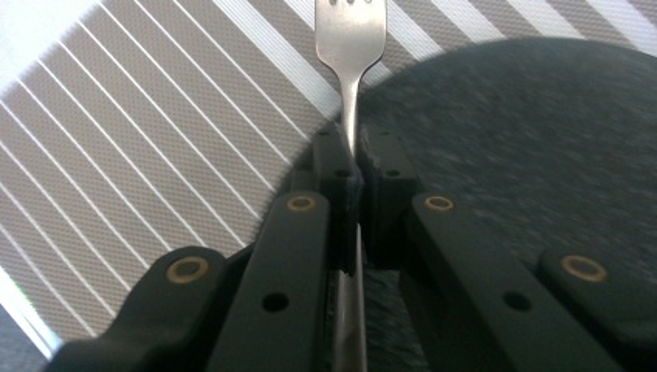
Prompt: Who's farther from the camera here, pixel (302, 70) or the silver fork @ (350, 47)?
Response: pixel (302, 70)

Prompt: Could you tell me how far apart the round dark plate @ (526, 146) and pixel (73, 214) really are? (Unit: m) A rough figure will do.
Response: about 0.19 m

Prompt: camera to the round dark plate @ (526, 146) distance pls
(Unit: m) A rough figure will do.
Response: about 0.13 m

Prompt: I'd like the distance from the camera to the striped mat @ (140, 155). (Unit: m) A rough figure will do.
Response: about 0.14 m

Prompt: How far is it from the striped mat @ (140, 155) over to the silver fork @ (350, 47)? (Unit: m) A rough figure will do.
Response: about 0.10 m

